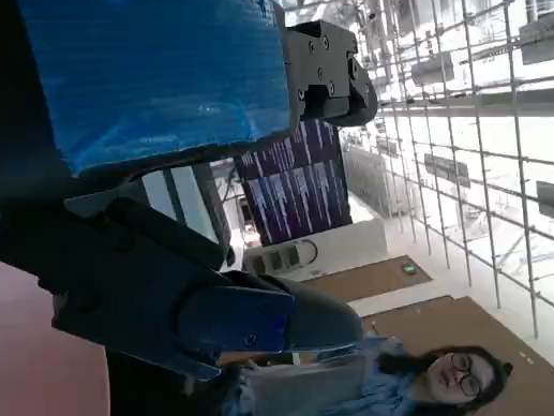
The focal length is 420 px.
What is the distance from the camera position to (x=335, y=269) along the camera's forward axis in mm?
4803

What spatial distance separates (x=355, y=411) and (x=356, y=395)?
44 millimetres

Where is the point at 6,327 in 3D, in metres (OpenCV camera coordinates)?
(-0.192, 0.085, 0.305)

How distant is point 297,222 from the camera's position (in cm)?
146.9

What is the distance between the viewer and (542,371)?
98.78 inches

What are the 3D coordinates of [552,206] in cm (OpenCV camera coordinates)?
(209.6, -1.3, 307.0)

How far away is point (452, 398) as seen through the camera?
104.5 centimetres

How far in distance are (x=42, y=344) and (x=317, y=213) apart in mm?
1174

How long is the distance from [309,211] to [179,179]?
0.511 metres

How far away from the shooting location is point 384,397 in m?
1.110

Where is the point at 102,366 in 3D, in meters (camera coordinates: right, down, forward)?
(-0.131, 0.119, 0.320)

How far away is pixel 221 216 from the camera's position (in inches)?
50.64

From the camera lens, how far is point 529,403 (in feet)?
7.507

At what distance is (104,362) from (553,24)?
338.1 centimetres

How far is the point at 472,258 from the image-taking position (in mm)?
4120

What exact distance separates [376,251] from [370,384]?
147.46 inches

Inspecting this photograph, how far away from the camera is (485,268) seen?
3946 millimetres

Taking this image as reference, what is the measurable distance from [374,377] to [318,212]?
557 mm
